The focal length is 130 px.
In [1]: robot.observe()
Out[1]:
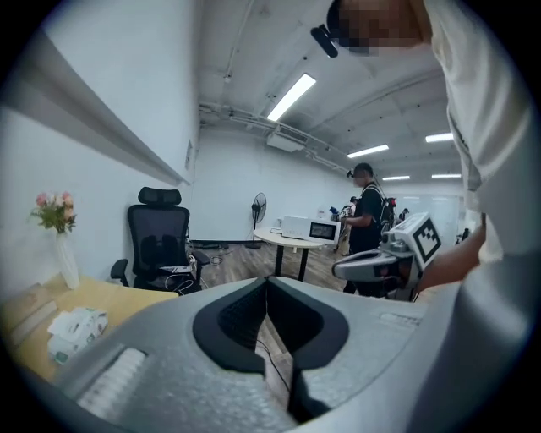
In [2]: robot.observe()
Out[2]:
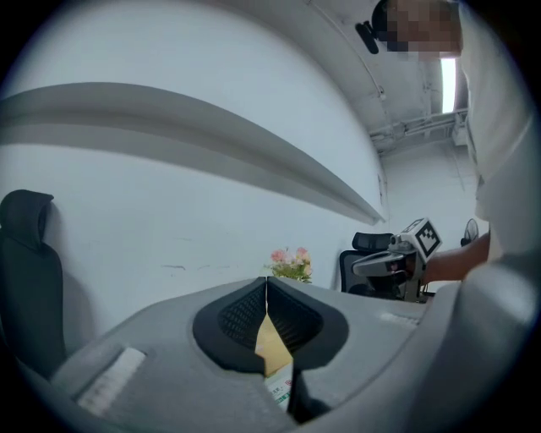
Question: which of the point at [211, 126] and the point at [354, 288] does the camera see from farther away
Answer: the point at [354, 288]

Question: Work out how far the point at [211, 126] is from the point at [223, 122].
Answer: 0.2 ft

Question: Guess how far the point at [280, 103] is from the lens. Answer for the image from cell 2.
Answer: 1.5 ft

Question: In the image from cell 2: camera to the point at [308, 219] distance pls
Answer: 2.5 ft

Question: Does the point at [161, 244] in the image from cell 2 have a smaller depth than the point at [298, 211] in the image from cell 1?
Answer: yes

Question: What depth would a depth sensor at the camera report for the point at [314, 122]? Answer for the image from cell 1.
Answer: 9.2 ft

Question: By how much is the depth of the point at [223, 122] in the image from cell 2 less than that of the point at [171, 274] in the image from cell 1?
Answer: 1.4 ft

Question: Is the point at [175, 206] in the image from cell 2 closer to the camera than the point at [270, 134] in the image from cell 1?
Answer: yes

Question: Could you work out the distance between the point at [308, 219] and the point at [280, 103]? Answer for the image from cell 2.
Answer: 2.1 ft

